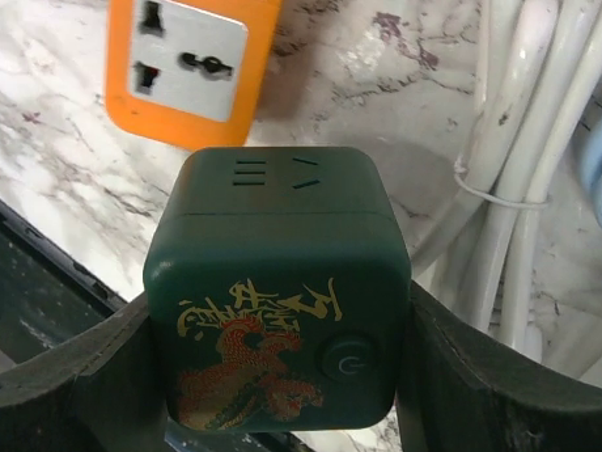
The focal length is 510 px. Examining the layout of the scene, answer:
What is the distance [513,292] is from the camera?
0.507 feet

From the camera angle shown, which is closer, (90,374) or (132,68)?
(90,374)

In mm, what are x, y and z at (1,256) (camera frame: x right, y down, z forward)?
(-201, 20, 348)

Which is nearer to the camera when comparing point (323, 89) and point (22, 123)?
point (323, 89)

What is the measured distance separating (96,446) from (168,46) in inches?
4.62

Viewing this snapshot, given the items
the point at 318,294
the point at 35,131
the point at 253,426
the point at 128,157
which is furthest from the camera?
the point at 35,131

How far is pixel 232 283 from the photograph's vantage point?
4.08 inches

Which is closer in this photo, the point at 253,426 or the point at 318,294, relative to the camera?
the point at 318,294

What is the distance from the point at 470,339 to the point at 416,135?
9.5 centimetres

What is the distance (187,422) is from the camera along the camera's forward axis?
0.409ft

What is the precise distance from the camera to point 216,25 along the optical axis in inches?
5.94

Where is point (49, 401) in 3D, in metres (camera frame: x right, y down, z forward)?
(-0.033, 0.023, 0.068)

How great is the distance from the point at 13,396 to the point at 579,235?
0.159 metres

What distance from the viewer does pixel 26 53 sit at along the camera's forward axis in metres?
0.248

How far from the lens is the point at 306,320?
10.8 cm

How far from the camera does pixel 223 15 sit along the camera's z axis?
149 mm

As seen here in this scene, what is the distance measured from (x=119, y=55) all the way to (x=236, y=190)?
0.234 ft

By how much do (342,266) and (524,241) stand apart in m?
0.069

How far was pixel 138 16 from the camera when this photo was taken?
151 millimetres

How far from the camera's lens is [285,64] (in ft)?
0.606

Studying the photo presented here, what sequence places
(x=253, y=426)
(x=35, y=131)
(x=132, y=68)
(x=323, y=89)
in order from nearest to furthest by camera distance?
(x=253, y=426), (x=132, y=68), (x=323, y=89), (x=35, y=131)

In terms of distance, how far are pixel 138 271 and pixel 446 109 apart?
0.192 meters

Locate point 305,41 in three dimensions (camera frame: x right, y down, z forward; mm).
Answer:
(2, -64, 177)
